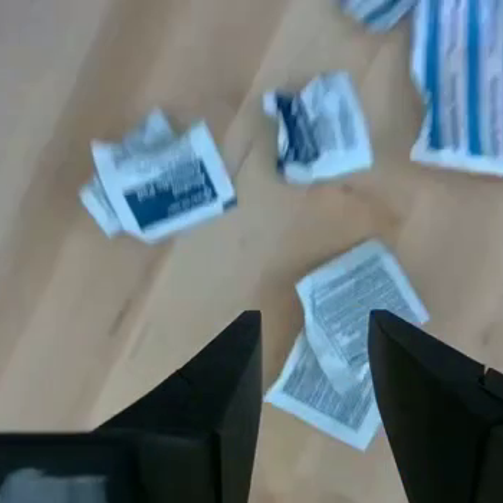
the white printed packet at column 322, row 137 distance to camera (centimetres) = 21
the white printed packet at column 322, row 137 grasp width (centimetres) = 4
